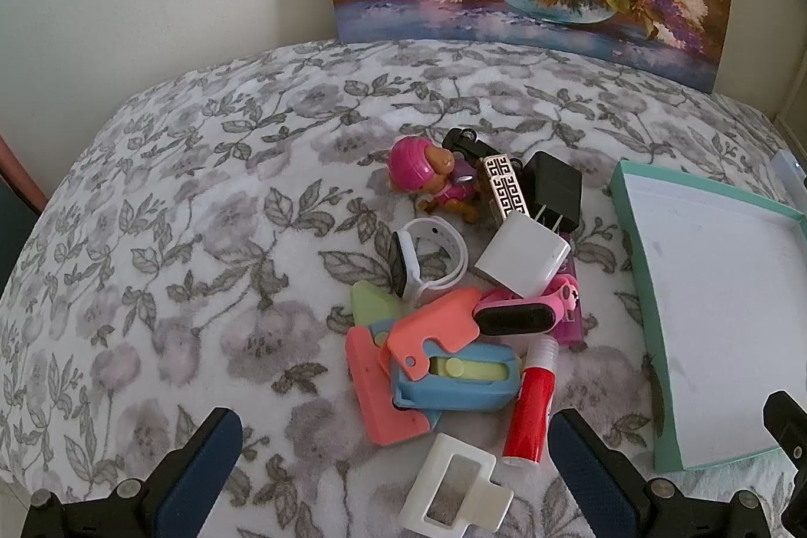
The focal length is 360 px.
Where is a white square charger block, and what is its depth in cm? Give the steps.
Location: (523, 255)
Endpoints: (492, 237), (553, 277)
Size in pixels = √((553 − 492)² + (277 − 237)²) = 73 px
Physical size ≈ 4.0 cm
Distance = focal length × physical size / size in pixels = 360 × 4.0 / 73 = 19.7 cm
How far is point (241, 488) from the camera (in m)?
0.185
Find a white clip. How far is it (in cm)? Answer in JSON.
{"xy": [484, 507], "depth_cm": 14.5}
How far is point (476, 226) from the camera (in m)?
0.247
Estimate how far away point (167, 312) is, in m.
0.247
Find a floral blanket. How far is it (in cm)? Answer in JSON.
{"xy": [183, 278], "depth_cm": 26.1}
